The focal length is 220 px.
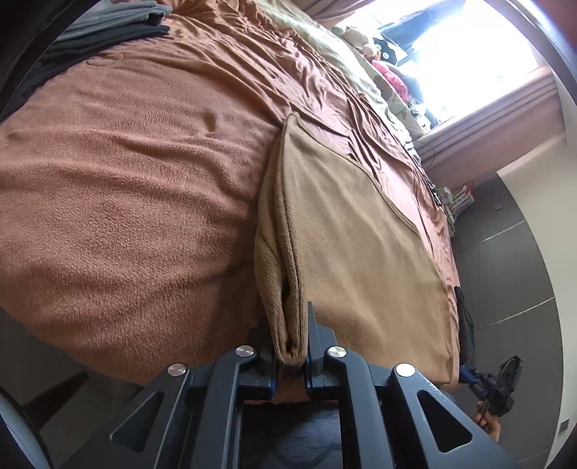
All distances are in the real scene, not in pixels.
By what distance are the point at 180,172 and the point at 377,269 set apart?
0.733 feet

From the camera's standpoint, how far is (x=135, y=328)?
89 mm

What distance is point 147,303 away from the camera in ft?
0.323

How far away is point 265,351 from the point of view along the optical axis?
0.267 ft

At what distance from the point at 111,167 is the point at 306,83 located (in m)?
0.521

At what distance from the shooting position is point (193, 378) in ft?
0.215

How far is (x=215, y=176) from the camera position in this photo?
163 millimetres

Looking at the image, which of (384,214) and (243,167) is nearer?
(243,167)

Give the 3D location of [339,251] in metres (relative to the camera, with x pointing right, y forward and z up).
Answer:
(0.047, 0.211, -0.002)

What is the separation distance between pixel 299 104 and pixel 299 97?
4.8cm

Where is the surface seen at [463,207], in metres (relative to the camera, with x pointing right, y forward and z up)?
(1.608, 1.601, 0.395)

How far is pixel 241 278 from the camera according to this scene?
14.6 cm

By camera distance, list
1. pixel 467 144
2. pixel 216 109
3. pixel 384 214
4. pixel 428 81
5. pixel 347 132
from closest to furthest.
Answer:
pixel 216 109 → pixel 384 214 → pixel 347 132 → pixel 467 144 → pixel 428 81

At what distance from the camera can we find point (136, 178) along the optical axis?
112 mm

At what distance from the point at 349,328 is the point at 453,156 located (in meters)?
1.997

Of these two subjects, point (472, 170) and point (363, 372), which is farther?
point (472, 170)

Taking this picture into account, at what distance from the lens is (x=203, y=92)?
7.64 inches

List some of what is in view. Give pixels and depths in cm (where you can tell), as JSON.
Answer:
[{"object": "bright window", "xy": [468, 54]}, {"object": "pale green sheet", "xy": [324, 47]}, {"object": "tan cloth", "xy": [360, 231], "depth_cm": 25.2}, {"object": "rust-brown blanket", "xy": [126, 180], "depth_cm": 10.7}]
